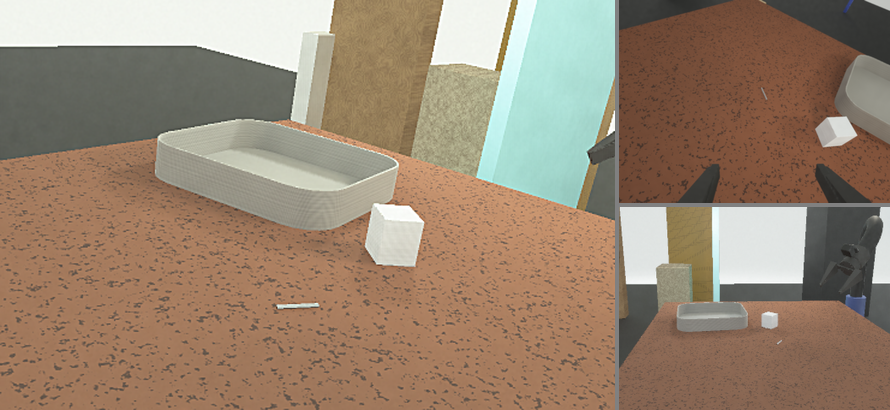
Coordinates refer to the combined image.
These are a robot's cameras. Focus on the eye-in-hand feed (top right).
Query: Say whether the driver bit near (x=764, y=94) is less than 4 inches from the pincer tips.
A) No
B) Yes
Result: A) No
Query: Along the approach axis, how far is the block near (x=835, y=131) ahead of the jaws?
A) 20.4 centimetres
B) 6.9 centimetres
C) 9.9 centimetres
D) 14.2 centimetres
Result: D) 14.2 centimetres
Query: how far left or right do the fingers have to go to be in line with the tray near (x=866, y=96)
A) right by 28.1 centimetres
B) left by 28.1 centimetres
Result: A) right by 28.1 centimetres
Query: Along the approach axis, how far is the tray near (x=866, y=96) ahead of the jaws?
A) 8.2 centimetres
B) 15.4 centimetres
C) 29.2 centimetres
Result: C) 29.2 centimetres
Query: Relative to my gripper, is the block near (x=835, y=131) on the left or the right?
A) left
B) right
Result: B) right
